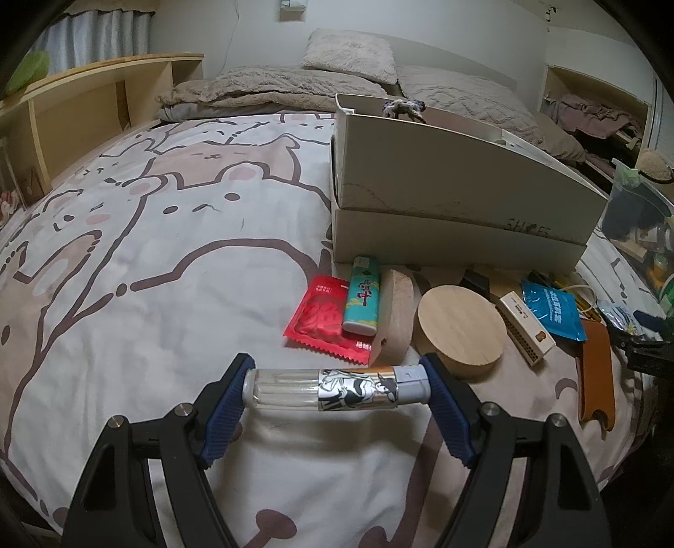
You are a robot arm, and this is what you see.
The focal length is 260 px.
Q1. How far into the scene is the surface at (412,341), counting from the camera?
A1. 6.1 inches

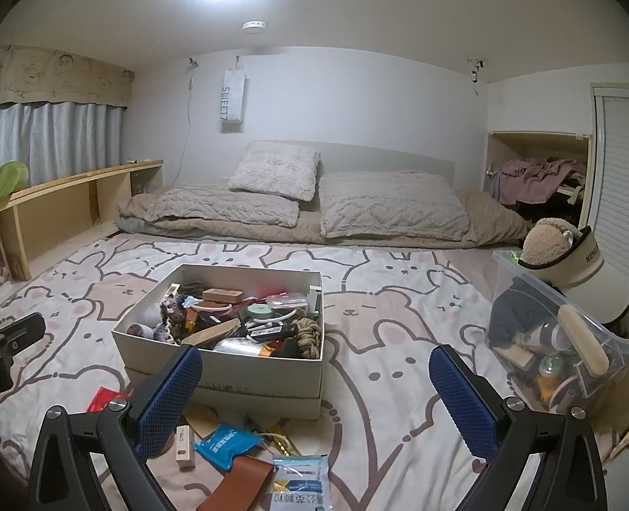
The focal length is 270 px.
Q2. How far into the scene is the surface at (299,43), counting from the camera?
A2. 43.0 inches

